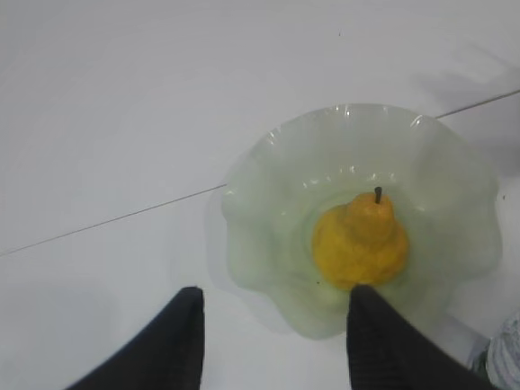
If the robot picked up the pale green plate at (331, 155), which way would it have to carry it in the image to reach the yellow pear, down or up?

Down

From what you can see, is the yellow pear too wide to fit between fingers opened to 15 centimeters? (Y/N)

N

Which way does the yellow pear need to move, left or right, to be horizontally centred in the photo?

Left

